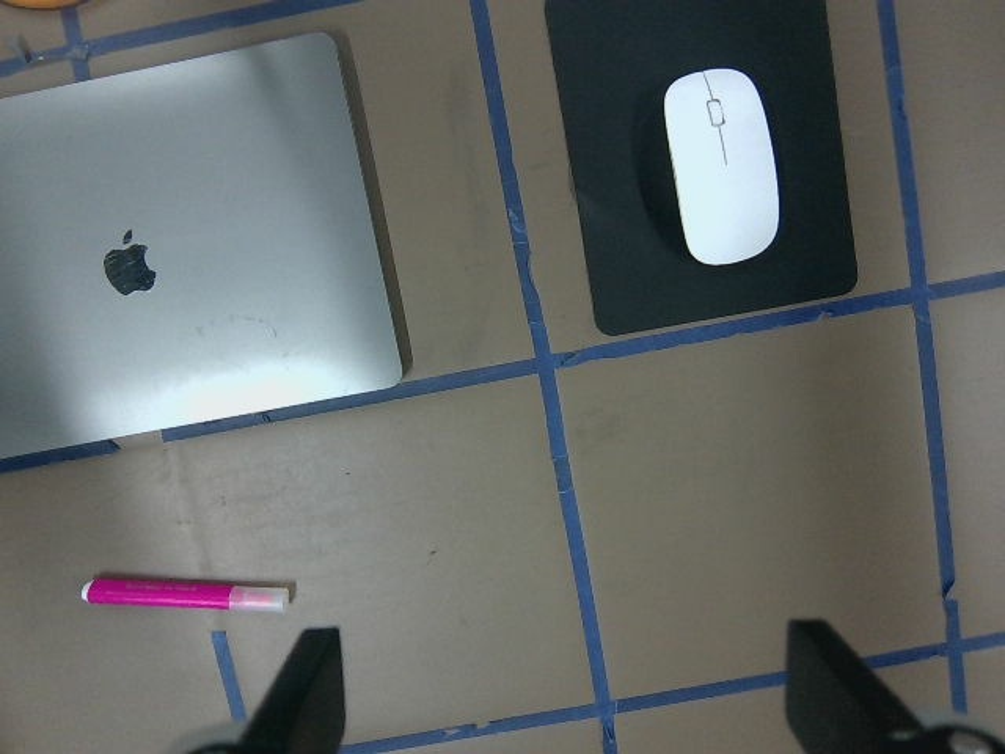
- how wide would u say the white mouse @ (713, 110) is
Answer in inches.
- About 2.3 inches
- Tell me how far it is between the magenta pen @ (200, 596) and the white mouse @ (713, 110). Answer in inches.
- About 17.3 inches
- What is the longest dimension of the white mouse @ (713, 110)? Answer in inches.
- About 4.3 inches
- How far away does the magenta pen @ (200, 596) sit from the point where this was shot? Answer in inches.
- About 18.8 inches
